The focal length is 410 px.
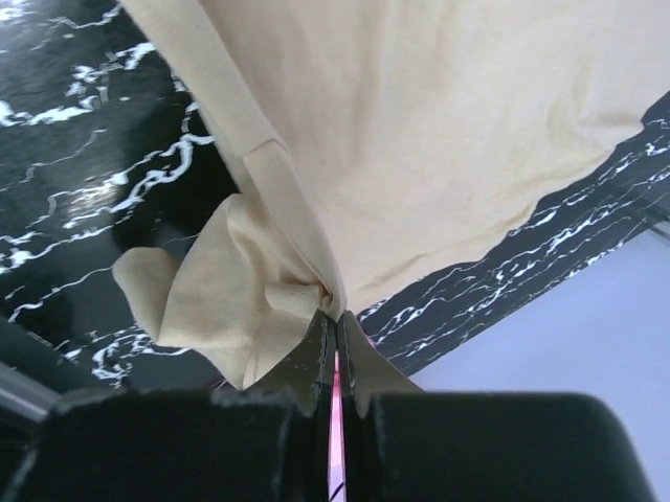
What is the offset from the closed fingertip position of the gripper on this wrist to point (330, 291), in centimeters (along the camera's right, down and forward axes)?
(-0.2, -0.6, 0.3)

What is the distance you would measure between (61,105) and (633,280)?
0.683 metres

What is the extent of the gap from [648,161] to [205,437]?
0.563 meters

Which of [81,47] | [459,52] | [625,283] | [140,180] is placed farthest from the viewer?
[625,283]

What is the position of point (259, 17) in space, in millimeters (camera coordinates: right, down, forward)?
(-39, -116, 198)

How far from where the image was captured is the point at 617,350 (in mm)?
525

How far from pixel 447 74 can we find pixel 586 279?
17.82 inches

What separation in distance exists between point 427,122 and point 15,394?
1.114 feet

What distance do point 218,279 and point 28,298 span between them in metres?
0.129

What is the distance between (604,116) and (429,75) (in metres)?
0.206

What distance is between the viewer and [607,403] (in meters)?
0.491

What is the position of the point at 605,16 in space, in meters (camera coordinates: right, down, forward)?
(0.194, -0.175, 0.295)

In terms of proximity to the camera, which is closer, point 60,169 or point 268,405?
point 268,405

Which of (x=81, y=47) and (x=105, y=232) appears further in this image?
(x=105, y=232)

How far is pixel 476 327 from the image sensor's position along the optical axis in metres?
0.515

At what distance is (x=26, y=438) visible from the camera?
279mm

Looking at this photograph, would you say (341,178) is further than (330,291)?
Yes

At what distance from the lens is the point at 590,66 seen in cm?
32.0

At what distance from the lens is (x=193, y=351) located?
32.3 cm

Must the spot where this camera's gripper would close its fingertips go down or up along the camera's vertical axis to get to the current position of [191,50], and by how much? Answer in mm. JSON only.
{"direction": "up", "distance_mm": 97}

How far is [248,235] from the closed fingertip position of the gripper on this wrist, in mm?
59

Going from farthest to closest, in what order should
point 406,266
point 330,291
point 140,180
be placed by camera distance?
point 406,266, point 140,180, point 330,291

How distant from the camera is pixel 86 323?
0.264 m

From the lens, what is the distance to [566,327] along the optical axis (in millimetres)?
559

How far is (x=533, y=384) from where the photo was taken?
1.718ft

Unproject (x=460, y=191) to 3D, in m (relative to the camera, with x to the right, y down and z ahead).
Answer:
(0.100, -0.053, 0.338)

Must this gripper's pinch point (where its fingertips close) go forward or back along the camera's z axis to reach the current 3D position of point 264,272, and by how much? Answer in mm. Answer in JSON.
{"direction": "forward", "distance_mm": 39}
